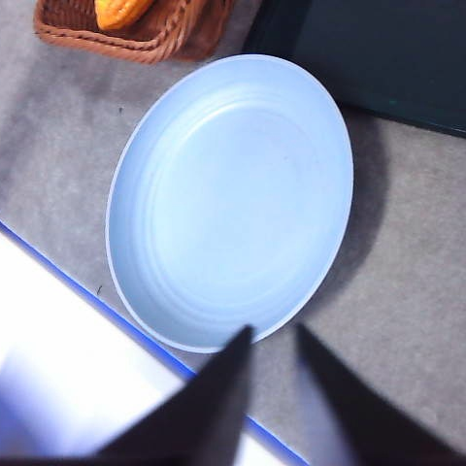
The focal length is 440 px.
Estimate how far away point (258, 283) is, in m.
0.278
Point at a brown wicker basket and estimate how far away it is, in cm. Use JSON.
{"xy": [182, 29], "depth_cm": 28.0}
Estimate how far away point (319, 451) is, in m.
0.087
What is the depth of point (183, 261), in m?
0.314
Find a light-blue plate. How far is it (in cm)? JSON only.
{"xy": [229, 204], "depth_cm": 30.6}
